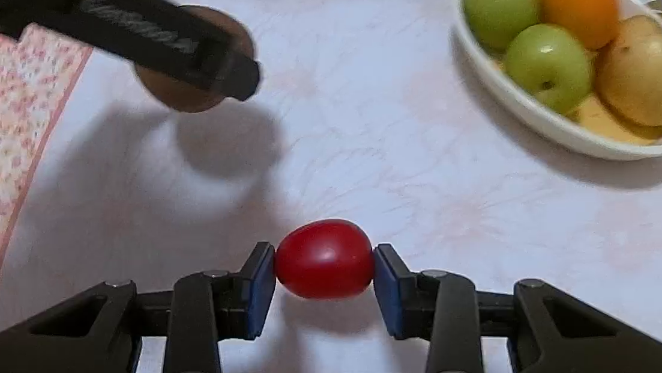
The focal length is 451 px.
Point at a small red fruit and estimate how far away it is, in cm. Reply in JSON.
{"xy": [324, 259], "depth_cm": 13.0}
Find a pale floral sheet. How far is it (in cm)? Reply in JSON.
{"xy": [435, 199], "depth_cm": 22.2}
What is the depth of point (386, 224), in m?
0.214
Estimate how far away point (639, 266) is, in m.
0.192
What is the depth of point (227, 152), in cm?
24.0
